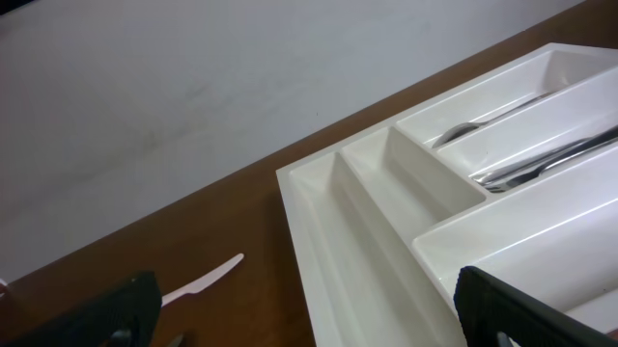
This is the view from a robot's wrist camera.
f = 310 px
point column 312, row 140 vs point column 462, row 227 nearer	point column 462, row 227
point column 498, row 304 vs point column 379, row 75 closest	point column 498, row 304
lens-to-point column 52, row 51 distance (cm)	49
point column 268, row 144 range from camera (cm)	62
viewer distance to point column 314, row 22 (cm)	56
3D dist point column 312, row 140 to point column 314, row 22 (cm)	21
